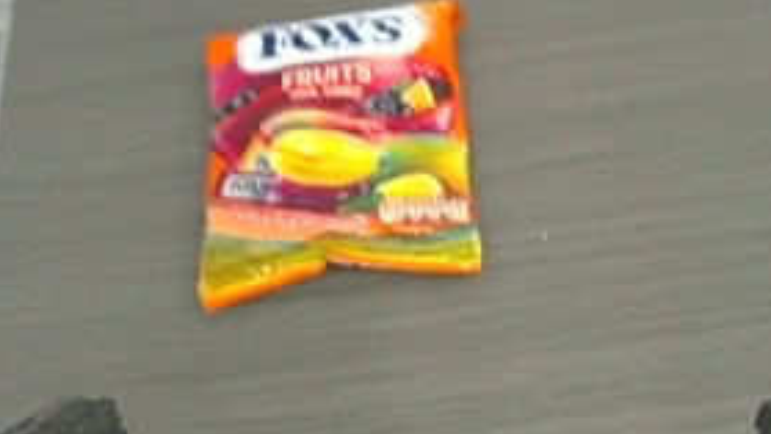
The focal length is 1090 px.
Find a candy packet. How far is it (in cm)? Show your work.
Position in the image: (338, 158)
Edge pixels: (209, 163), (467, 142)
Size in the image = √((467 − 209)² + (163 − 142)²) = 259 px
True size ≈ 12.5 cm
Distance = focal length × true size ÷ size in the image = 1090 × 12.5 ÷ 259 = 52.6 cm
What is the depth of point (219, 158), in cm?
52.3
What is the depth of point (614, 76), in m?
0.560
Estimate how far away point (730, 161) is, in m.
0.531
